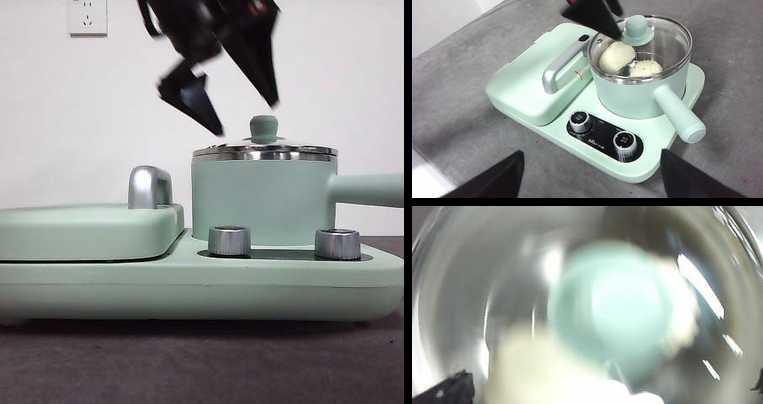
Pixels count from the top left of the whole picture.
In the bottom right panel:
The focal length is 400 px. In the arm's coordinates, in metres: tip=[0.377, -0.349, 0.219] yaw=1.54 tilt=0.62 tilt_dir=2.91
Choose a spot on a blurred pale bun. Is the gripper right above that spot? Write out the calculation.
Blurred pale bun: pixel (540, 400)
Spot straight below the gripper: (603, 383)
Offset right in the picture ≈ -0.029 m
Offset up in the picture ≈ -0.008 m
Picture right, in the arm's axes = (cos(yaw), sin(yaw)) = (cos(1.54), sin(1.54)) = (0.031, 1.000)
Picture up, in the arm's axes = (-sin(yaw), cos(yaw)) = (-1.000, 0.031)
Move = offset right * picture right + offset up * picture up = -0.029 * (0.031, 1.000) + (-0.008) * (-1.000, 0.031) = (0.007, -0.029) m
Goal = tip + move = (0.377, -0.349) + (0.007, -0.029) = (0.384, -0.378) m
Length of the move = sqrt(0.007^2 + (-0.029)^2) = 0.030 m
Lined up (within 0.02 m)? 0.030 >= 0.02, so no
